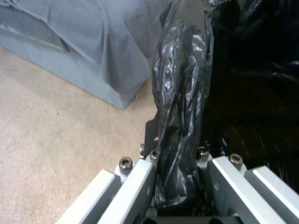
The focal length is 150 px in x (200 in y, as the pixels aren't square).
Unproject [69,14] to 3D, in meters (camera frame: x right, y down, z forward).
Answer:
(-0.259, -0.242, 0.486)

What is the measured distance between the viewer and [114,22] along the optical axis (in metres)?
0.432

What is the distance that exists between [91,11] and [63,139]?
376mm

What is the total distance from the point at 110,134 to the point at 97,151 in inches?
2.72

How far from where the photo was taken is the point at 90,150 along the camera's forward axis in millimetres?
557

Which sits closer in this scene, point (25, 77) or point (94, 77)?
point (94, 77)

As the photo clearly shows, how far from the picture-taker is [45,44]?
689 mm

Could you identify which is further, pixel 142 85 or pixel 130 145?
pixel 142 85

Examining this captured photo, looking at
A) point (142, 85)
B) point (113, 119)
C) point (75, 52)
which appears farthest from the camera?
point (142, 85)

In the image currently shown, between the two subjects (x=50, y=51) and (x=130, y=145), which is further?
(x=50, y=51)

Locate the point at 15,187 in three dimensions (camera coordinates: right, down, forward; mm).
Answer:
(-459, 185, 516)

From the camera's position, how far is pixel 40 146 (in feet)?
1.953

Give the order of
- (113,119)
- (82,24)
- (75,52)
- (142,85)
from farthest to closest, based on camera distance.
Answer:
(142,85) > (113,119) > (75,52) > (82,24)

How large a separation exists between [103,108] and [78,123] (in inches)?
4.38

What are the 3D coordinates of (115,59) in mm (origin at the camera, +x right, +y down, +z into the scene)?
(-104, -125, 459)

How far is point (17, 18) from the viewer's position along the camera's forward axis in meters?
0.644

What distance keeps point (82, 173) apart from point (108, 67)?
0.282m

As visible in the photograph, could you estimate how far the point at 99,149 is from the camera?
0.555 meters

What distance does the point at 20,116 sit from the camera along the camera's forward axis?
705mm

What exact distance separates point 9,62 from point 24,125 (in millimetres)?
564

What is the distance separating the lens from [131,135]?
573 mm

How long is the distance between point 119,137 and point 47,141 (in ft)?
0.986

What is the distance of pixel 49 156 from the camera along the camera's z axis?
56.7cm
